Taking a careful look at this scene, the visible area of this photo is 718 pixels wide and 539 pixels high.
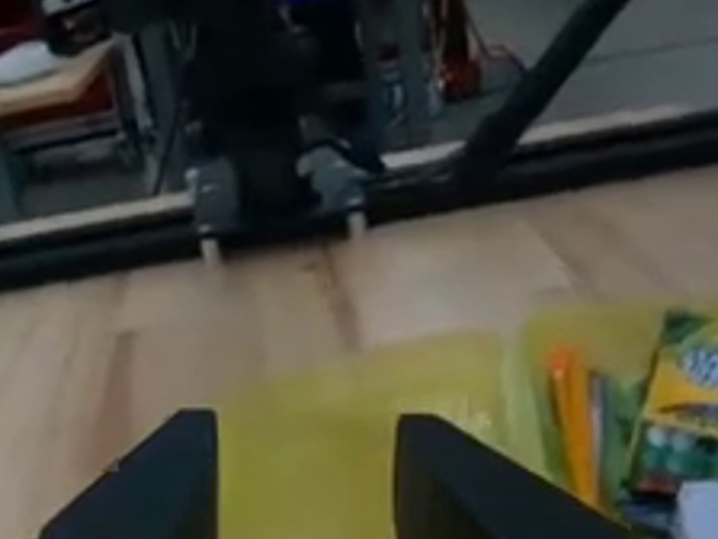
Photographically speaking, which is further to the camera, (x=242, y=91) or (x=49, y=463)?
(x=242, y=91)

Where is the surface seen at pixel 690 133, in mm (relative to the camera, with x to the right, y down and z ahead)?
(239, -99, 797)

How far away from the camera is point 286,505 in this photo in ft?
1.43

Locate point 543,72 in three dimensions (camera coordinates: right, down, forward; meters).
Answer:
(0.127, -0.139, 0.761)

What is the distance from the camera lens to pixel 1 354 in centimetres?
64.0

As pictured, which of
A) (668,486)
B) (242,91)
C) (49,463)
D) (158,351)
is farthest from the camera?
(242,91)

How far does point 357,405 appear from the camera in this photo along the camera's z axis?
0.50 m

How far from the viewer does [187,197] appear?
0.85 metres

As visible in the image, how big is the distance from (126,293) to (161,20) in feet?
0.72

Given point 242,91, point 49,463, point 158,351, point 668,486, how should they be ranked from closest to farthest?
point 668,486
point 49,463
point 158,351
point 242,91

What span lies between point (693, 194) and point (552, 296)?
6.95 inches

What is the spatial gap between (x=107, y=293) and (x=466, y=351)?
32.1cm

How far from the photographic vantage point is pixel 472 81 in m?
4.66

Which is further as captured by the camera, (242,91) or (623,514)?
(242,91)

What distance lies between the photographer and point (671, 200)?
2.375 feet

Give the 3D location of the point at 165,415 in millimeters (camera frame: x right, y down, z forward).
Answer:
(-102, 76, 532)

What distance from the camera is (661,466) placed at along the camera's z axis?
38.3 cm

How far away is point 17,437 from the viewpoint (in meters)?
0.53

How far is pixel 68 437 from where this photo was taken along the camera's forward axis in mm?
523

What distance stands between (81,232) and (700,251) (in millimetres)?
448

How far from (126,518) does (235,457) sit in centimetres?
40.5

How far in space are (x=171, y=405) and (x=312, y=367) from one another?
0.264 feet

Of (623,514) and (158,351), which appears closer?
(623,514)
